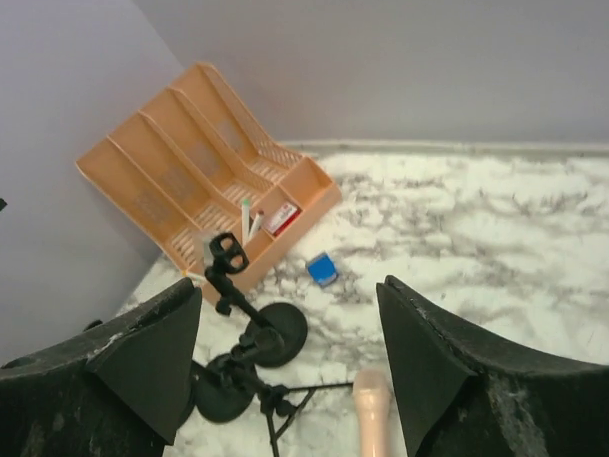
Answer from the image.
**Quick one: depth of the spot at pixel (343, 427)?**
About 51.0 cm.

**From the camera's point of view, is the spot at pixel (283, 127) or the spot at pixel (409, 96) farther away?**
The spot at pixel (283, 127), it's more distant.

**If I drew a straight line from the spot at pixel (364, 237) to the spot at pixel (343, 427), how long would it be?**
I'd say 31.4 cm.

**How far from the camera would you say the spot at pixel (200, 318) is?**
It's about 74.1 cm away.

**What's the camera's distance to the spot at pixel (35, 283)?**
I'd say 77.0 cm.

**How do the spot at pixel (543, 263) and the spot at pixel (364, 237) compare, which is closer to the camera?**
the spot at pixel (543, 263)

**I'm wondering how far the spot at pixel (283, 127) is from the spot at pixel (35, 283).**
Looks like 63.5 cm.

